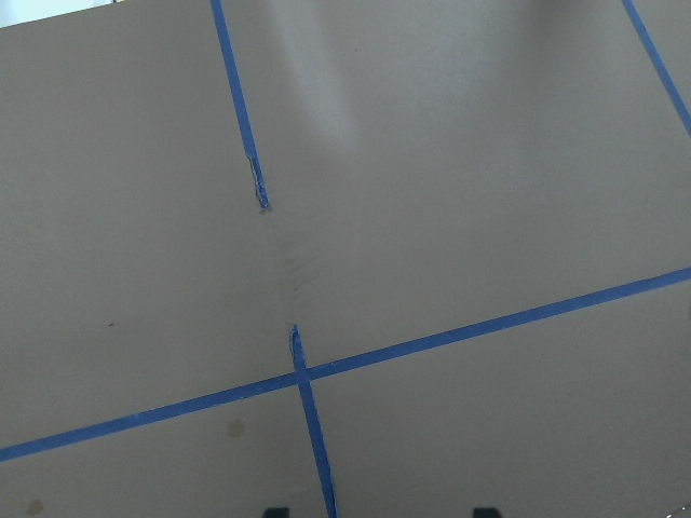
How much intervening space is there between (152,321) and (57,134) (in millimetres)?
203

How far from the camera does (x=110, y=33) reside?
49.2cm

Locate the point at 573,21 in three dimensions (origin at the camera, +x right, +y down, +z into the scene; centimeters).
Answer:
(22.5, -23.8, 49.4)

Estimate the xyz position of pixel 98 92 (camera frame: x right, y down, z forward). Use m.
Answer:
(-0.234, -0.161, 0.475)

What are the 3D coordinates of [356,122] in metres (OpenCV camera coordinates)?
(0.010, -0.129, 0.465)

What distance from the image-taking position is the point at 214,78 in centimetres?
47.8

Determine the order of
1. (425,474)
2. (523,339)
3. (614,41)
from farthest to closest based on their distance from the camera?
(614,41) → (523,339) → (425,474)

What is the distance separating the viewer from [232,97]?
18.60 inches

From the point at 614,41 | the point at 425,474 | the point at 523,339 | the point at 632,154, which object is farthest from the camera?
the point at 614,41

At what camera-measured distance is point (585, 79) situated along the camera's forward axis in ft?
1.561

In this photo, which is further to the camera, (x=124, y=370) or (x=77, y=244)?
(x=77, y=244)

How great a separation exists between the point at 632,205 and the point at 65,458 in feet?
1.689

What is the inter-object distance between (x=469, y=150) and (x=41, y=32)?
0.432m

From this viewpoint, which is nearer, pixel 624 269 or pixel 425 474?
pixel 425 474

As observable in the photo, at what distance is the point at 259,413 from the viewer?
0.397 m

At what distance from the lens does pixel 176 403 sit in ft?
1.313

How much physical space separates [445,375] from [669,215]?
0.246 m

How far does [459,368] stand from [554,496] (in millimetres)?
117

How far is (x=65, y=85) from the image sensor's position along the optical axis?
1.563 feet

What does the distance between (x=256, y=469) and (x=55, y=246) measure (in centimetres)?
25.6

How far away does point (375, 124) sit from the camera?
46.4cm

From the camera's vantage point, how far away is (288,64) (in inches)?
18.98

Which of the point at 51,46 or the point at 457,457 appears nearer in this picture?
the point at 457,457
